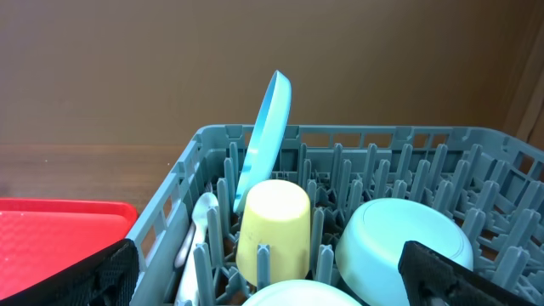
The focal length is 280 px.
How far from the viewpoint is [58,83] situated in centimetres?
57.4

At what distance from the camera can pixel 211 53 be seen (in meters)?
0.548

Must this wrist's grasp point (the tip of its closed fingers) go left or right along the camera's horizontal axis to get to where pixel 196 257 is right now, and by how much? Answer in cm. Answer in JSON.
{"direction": "left", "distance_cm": 6.7}

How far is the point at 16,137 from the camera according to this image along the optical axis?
62.6 centimetres

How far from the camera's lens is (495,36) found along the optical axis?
1.752 ft

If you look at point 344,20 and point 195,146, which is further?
point 344,20

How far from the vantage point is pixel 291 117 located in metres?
0.607

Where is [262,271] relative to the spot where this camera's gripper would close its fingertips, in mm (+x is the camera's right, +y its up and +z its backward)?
(-6, -67, -139)

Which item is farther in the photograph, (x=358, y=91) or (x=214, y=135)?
(x=358, y=91)

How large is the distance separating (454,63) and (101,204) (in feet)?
2.275

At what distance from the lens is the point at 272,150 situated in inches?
10.44

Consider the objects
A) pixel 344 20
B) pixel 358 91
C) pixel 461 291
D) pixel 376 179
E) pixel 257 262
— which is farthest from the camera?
pixel 358 91

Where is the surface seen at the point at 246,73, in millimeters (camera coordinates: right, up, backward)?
(-48, 161, -565)

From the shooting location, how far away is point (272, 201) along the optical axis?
24.0 centimetres

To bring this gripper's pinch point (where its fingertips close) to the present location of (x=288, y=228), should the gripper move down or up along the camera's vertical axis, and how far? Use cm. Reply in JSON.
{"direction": "down", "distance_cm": 2.8}

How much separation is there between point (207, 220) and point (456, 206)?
0.381 metres

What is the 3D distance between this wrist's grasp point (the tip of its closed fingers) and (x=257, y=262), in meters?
0.149

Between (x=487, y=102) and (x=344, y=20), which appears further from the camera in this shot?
(x=487, y=102)

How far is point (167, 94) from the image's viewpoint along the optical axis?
0.584 meters

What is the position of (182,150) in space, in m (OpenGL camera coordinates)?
(-0.193, 0.004, -0.610)

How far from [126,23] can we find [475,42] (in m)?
0.682

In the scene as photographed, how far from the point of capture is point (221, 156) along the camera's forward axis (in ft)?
1.569

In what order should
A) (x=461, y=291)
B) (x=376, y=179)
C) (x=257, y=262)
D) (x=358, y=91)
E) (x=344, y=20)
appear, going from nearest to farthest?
(x=461, y=291)
(x=257, y=262)
(x=376, y=179)
(x=344, y=20)
(x=358, y=91)

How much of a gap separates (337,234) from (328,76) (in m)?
0.337

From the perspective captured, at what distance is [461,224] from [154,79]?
0.599 metres

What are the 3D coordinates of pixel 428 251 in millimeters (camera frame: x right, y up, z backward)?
(47, -30, -82)

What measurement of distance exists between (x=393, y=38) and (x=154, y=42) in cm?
46.8
